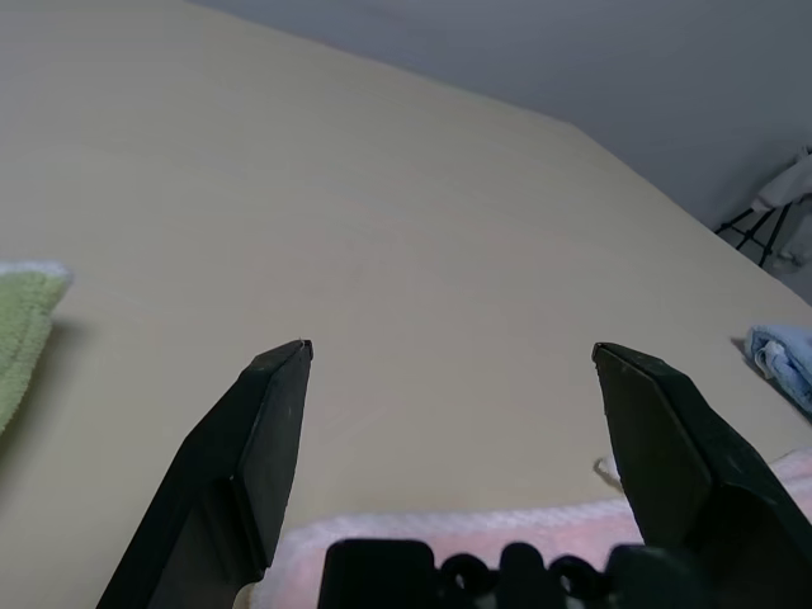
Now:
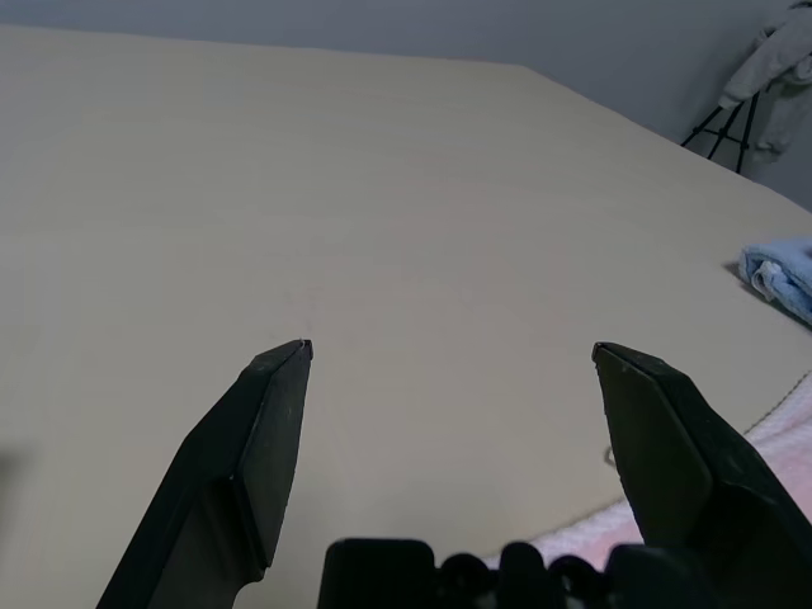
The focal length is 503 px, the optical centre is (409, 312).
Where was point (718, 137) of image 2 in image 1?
[744, 237]
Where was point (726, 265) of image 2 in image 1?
[733, 339]
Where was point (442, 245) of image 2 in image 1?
[476, 257]
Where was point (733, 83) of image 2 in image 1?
[768, 189]
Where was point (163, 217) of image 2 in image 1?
[230, 171]
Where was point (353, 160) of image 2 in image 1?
[407, 166]
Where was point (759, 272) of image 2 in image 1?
[763, 350]
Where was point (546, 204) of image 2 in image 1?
[576, 247]
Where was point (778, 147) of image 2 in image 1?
[800, 260]
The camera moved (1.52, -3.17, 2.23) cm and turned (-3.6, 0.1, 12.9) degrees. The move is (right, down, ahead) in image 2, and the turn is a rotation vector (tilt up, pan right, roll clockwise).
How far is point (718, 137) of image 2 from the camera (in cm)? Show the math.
Same point in image 1: (744, 237)
Lens distortion: small
Without the rotation = (744, 237) rotated by (3.6, -0.1, -12.9) degrees = (719, 130)
Disparity in y = 130 - 137 = -7 px, too small to triangulate
Depth by eye ≈ 216.0 cm
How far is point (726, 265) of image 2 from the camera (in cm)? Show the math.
Same point in image 1: (733, 339)
Lens distortion: small
Without the rotation = (733, 339) rotated by (3.6, -0.1, -12.9) degrees = (727, 235)
Disparity in y = 235 - 265 = -30 px
Pixels from centre = 235 - 312 = -77 px
Depth = (focal length × move down - pixels from centre × move ahead) / disparity = (503 × (-3.17) - (-77) × 2.23) / (-30) = (-1594.51 - (-171.71)) / (-30) = -1422.8 / (-30) = 47.4 cm
